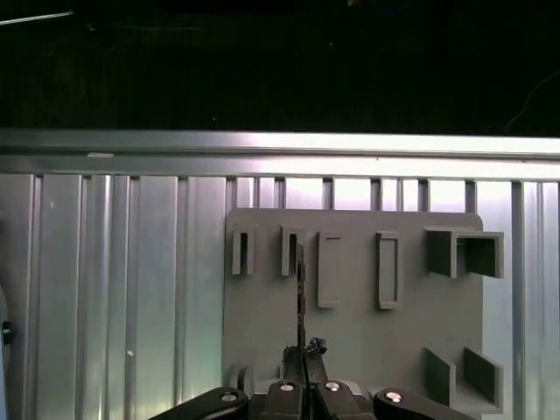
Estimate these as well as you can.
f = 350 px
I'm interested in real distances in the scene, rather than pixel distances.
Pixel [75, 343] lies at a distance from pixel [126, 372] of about 2 inches.
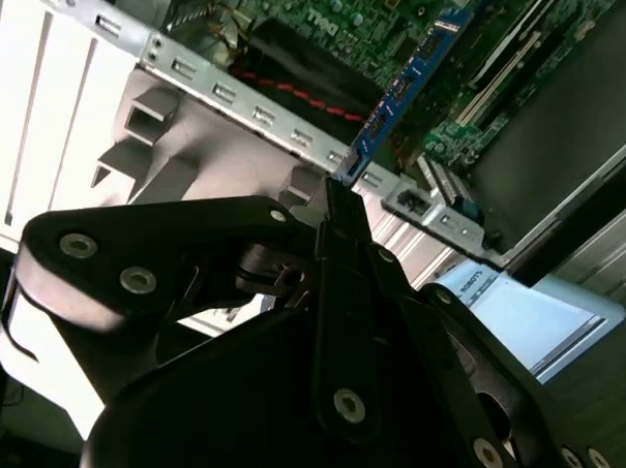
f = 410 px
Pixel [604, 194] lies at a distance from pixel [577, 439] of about 7 inches.
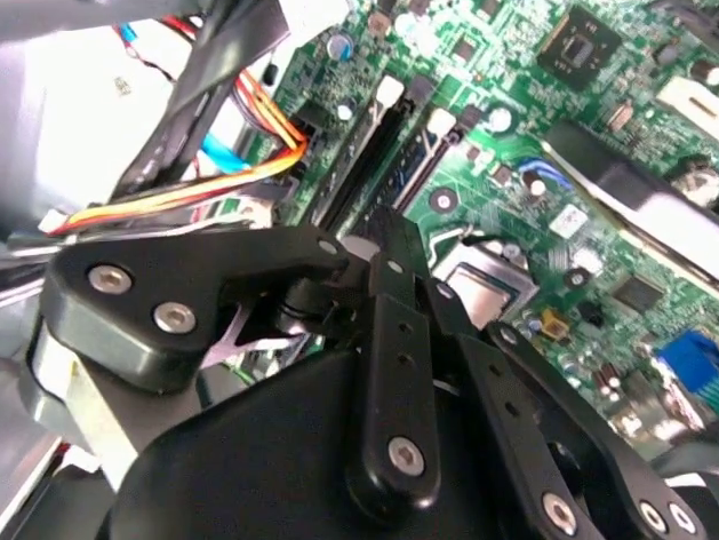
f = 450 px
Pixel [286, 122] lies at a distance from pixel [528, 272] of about 5 inches.
